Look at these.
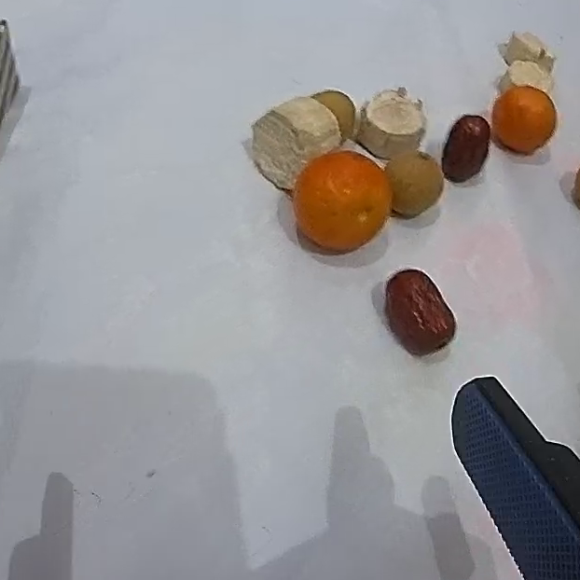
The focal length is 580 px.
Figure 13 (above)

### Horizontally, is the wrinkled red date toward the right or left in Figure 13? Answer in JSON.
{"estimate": "right"}

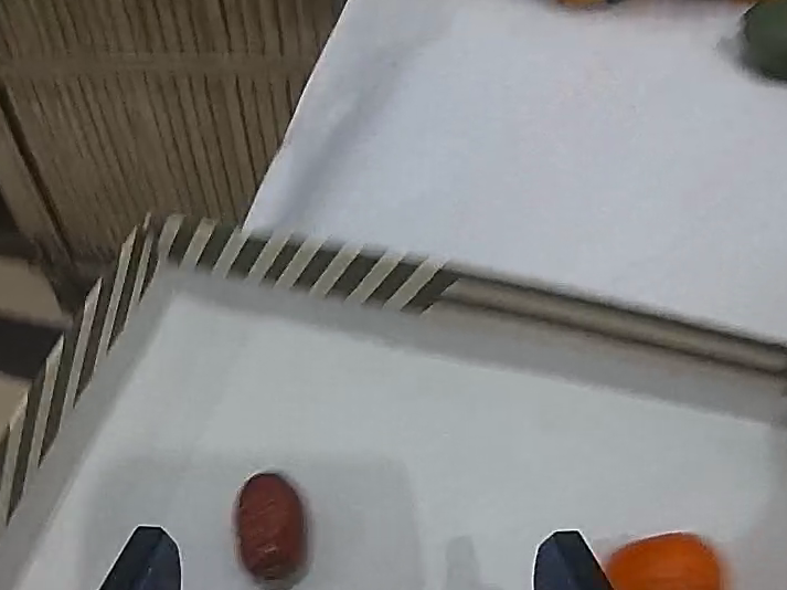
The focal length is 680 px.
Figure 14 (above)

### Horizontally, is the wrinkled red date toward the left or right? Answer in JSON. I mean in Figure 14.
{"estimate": "left"}

